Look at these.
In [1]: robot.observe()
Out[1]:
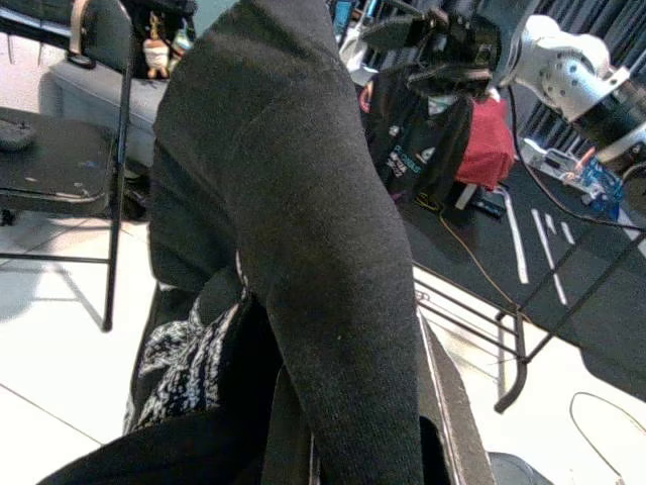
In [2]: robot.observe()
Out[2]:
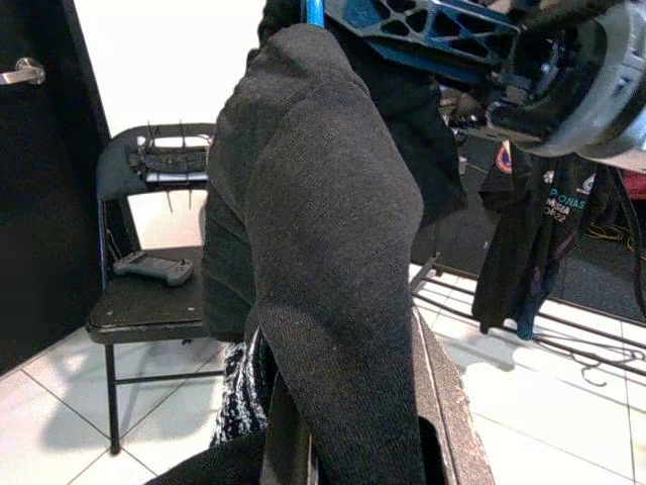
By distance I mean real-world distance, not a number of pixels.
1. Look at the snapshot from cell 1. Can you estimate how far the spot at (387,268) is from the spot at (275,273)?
About 1.9 centimeters, straight-line.
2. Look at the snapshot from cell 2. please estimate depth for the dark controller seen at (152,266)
The depth is 95.4 centimeters.
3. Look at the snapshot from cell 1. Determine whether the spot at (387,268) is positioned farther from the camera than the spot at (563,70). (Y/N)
N
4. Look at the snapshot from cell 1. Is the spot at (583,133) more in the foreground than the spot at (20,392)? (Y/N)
Y
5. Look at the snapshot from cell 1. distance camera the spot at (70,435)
Close to 81.2 centimeters.
